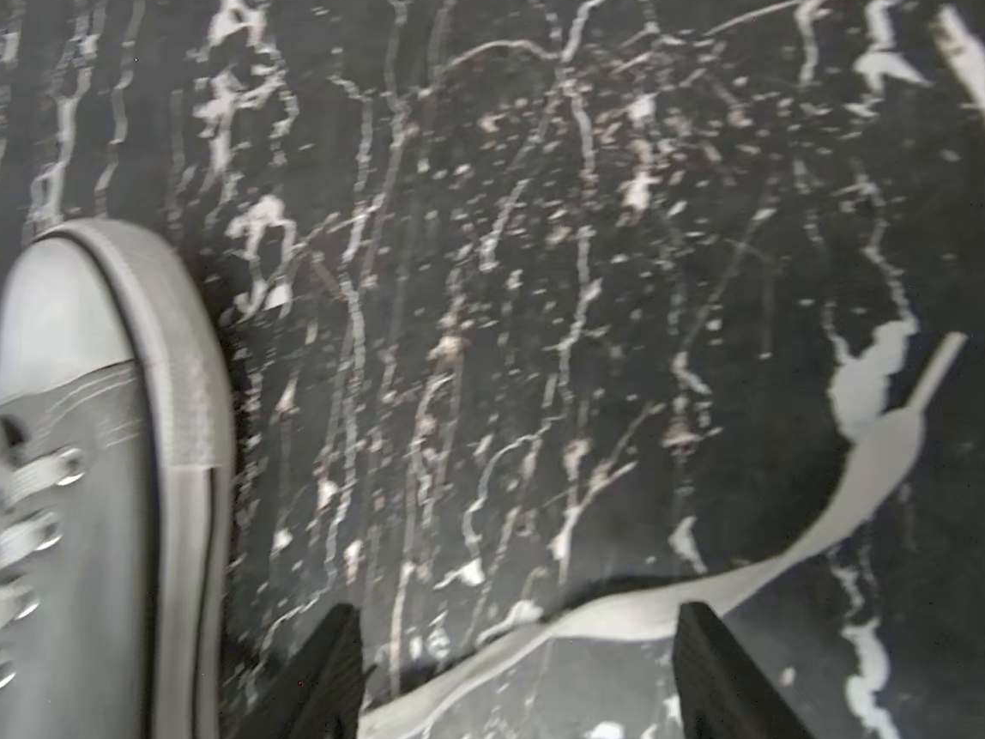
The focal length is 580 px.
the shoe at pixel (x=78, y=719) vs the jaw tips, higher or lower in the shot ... Lower.
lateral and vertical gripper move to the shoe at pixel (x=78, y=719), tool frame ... 12.1 cm left, 7.1 cm down.
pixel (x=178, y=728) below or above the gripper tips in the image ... Below.
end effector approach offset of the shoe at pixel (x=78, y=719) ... 2.7 cm.
